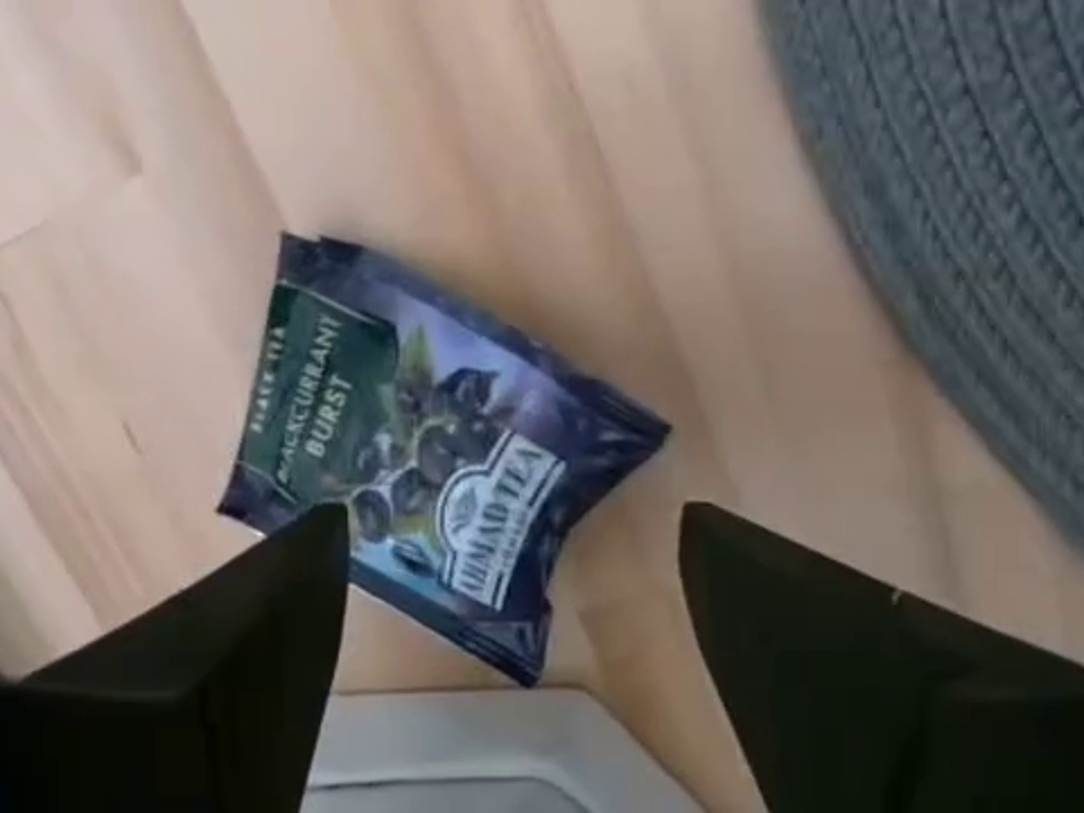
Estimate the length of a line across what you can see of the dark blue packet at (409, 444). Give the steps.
Physical span ~ 6.5 cm
Edge pixels: (259, 359), (568, 534)
Apparent span = sqrt((568 - 259)**2 + (534 - 359)**2) = 355 px
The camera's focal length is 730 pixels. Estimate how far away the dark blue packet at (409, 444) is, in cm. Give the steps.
Depth = focal length * physical span / apparent span = 730 * 6.5 / 355 = 13.4 cm
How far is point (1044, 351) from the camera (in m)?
0.112
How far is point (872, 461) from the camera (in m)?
0.124
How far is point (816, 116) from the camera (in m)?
0.108
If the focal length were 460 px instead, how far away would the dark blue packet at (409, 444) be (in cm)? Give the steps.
Depth = focal length * physical span / apparent span = 460 * 6.5 / 355 = 8.4 cm
